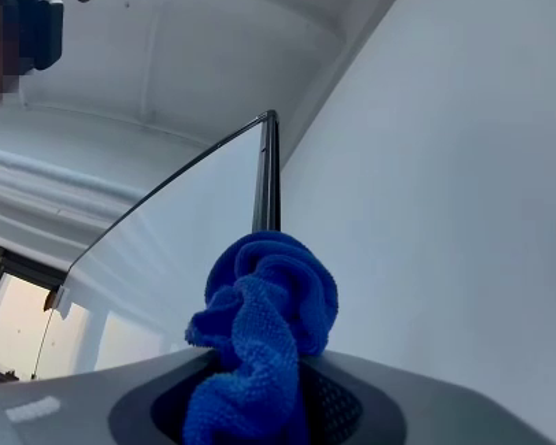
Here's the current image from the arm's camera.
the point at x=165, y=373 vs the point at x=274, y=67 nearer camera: the point at x=165, y=373
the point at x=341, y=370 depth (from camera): 7 centimetres
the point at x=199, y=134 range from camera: 197 centimetres
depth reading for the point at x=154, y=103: 169 centimetres
